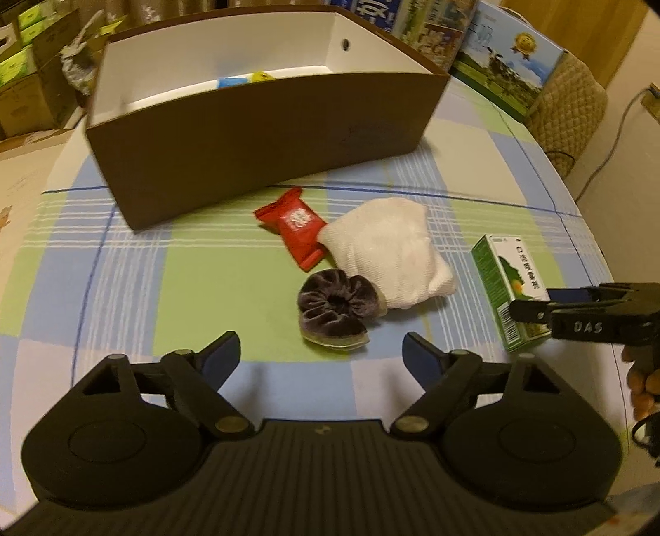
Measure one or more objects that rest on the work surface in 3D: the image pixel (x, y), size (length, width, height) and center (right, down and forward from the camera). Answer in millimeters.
- white cloth: [387, 242], [95, 65, 65], [44, -4, 234] mm
- red snack packet: [298, 226], [66, 39, 24], [-29, -32, 258] mm

